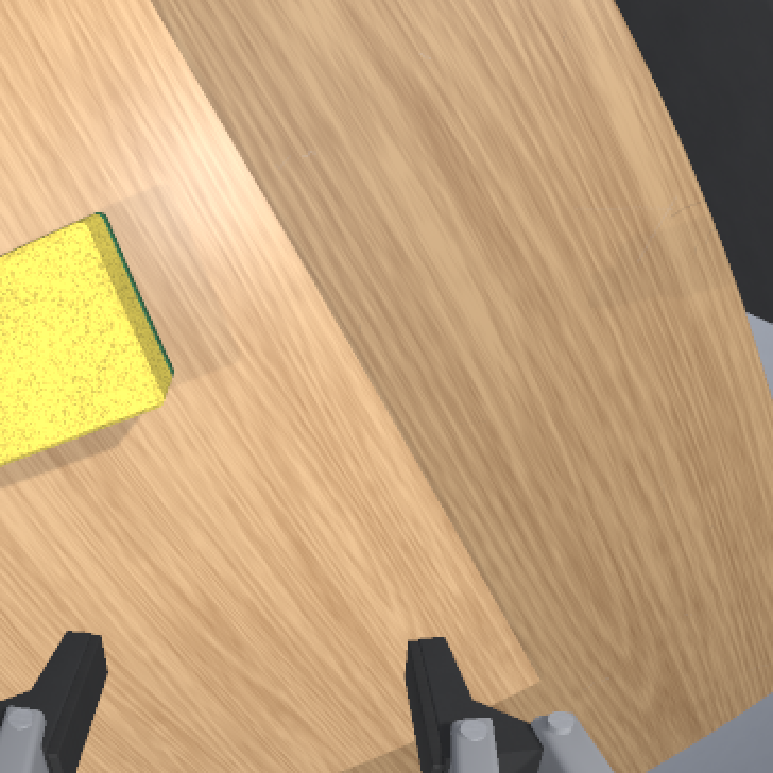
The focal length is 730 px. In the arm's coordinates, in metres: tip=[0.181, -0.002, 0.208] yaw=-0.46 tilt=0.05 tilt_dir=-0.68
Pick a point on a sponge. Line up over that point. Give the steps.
Sponge: pixel (15, 355)
Going straight down, the gripper lands at: (259, 387)
Gap right in the image: about -0.085 m
Gap up in the image: about 0.025 m
Image right, in the arm's axes = (cos(yaw), sin(yaw)) = (cos(-0.46), sin(-0.46)) = (0.896, -0.444)
Image up, in the arm's axes = (-sin(yaw), cos(yaw)) = (0.444, 0.896)
Move = gap right * image right + gap up * image up = -0.085 * (0.896, -0.444) + 0.025 * (0.444, 0.896) = (-0.065, 0.060) m
Goal = tip + move = (0.181, -0.002) + (-0.065, 0.060) = (0.116, 0.058) m
Distance to move = sqrt((-0.065)^2 + 0.060^2) = 0.088 m
Lined up before moving (within 0.02 m)? 0.088 >= 0.02, so no
